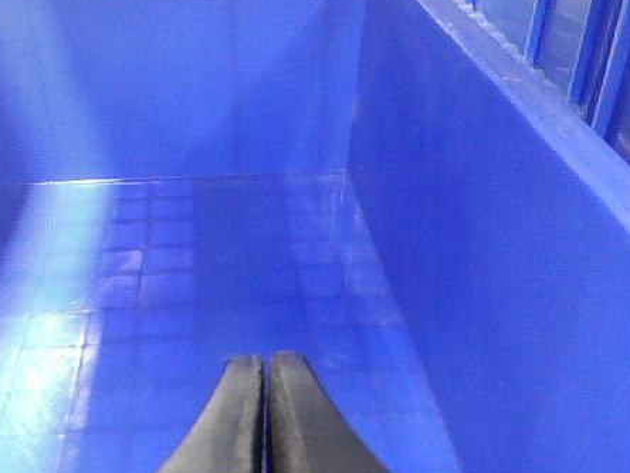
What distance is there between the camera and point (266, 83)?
50.5cm

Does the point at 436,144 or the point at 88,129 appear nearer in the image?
the point at 436,144

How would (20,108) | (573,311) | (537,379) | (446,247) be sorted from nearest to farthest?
(573,311)
(537,379)
(446,247)
(20,108)

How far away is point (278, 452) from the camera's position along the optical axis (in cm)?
9.3

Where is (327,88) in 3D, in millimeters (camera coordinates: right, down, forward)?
(9, -108, 514)

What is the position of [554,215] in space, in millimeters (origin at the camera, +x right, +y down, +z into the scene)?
(78, -7, 237)

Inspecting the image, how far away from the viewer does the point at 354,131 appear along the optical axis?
1.722ft

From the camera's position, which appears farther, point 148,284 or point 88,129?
point 88,129

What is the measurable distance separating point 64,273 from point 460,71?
27.2 centimetres

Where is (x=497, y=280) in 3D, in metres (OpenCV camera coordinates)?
(0.071, 0.017, 0.283)

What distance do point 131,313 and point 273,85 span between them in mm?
200

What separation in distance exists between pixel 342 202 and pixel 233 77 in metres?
0.120

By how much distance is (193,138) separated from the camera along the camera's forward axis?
0.522 m

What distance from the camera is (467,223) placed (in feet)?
1.026

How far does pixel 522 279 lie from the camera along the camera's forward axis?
0.862 ft

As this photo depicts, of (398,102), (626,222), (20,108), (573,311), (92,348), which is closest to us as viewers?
(626,222)

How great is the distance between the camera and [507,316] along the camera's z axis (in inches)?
10.85

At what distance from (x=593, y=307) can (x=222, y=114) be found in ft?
1.156

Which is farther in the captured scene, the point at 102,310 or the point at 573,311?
the point at 102,310

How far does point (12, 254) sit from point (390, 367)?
25.7 cm

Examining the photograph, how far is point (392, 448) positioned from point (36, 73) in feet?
1.134

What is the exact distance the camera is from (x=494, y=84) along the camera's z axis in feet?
0.918

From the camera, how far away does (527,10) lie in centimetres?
74.6
